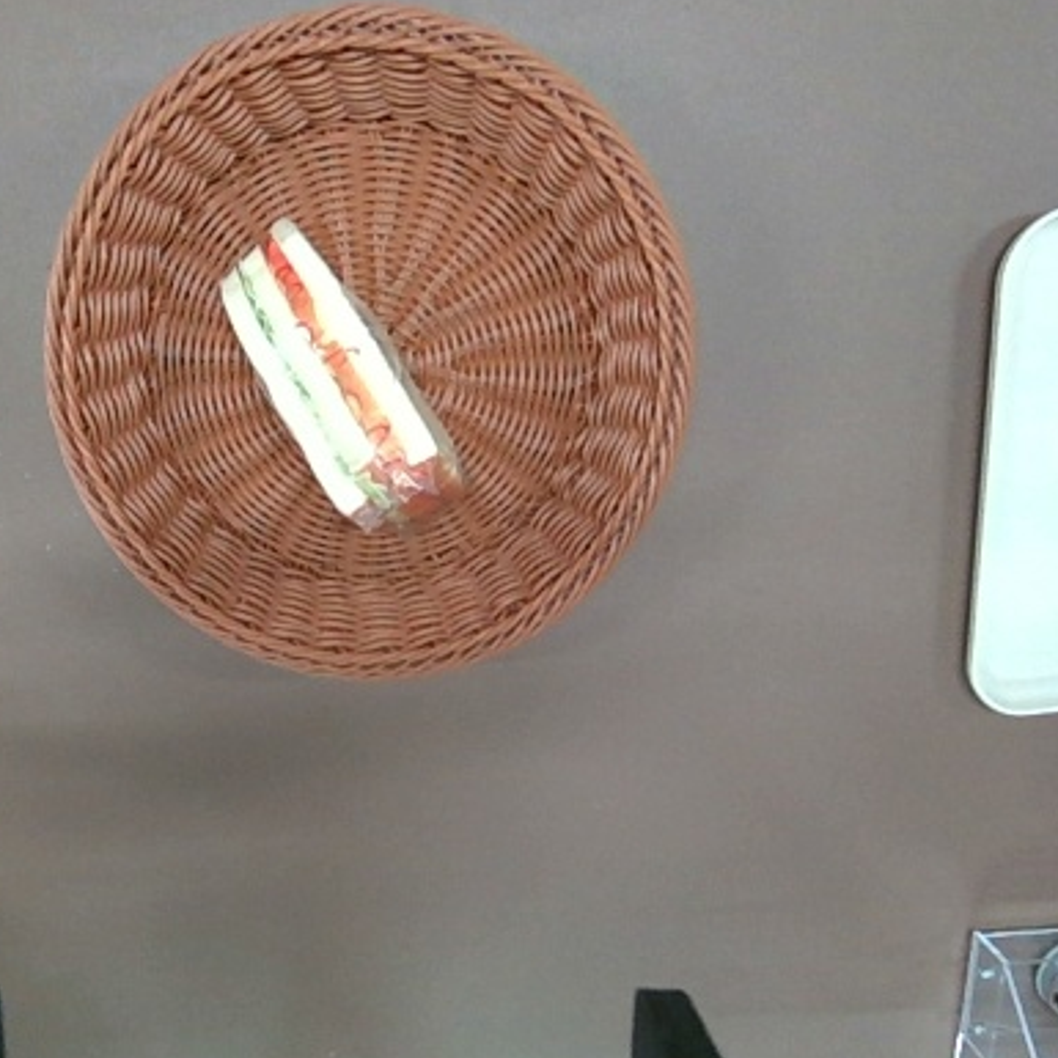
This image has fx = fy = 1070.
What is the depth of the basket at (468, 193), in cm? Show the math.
Actual size ≈ 29.2 cm
Edges: (137, 574), (601, 109)
Size in the image = √((601 - 137)² + (574 - 109)²) = 657 px
Depth = focal length · actual size / size in the image = 1070 · 29.2 / 657 = 47.6 cm
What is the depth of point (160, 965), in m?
0.646
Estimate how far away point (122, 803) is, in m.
0.610
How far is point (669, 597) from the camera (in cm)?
57.6
